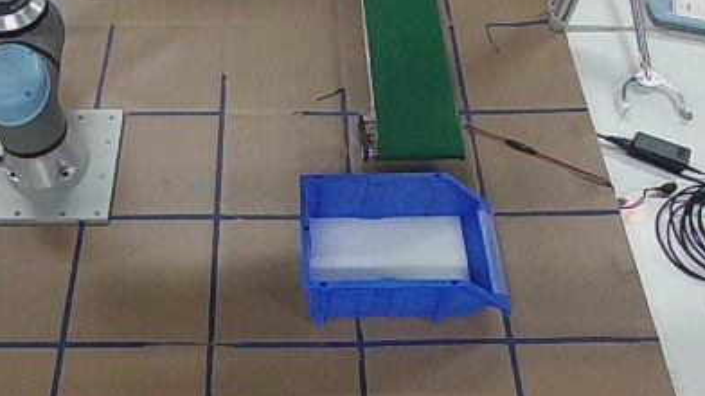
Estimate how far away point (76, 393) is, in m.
1.029
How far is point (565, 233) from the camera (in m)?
1.155
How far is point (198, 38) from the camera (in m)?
1.399
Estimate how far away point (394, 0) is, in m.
1.350
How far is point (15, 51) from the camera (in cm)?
104.7
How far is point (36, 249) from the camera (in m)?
1.152
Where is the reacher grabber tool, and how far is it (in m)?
(646, 76), 1.427 m
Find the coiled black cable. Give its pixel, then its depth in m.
(678, 222), 1.252 m
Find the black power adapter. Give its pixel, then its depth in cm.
(650, 148), 132.4 cm
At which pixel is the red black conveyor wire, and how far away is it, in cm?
(515, 144), 125.5 cm
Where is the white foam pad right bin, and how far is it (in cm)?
(339, 247), 111.2 cm
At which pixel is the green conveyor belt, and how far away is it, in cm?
(414, 108), 121.3 cm
